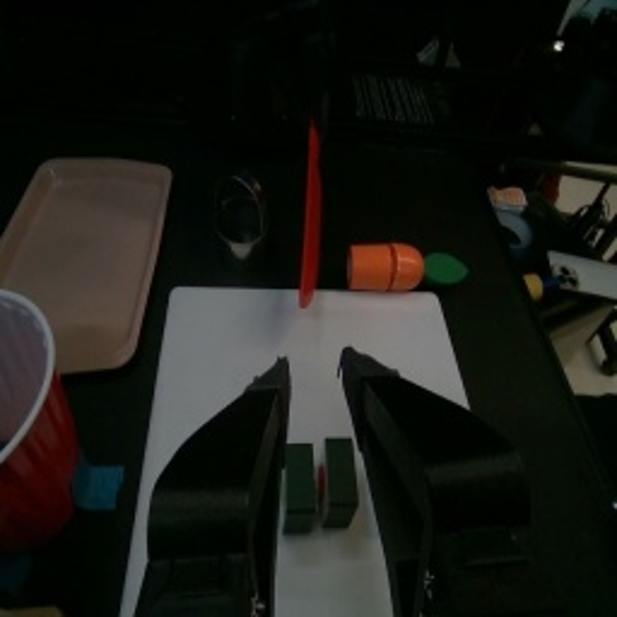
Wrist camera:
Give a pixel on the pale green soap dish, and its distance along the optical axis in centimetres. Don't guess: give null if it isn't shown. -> null
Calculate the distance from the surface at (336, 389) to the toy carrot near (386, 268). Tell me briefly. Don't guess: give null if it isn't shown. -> Looks like 10.3 cm.
